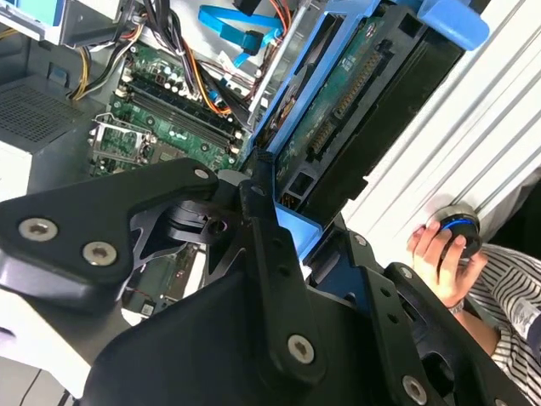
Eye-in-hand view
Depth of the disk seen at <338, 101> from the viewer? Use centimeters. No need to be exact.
12 centimeters
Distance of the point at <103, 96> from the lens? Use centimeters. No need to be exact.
42 centimeters
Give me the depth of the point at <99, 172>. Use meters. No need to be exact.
0.47 meters
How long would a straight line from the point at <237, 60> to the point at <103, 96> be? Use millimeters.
199 millimeters
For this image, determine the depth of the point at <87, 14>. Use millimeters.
267 millimeters
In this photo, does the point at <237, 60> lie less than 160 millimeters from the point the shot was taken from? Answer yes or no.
No
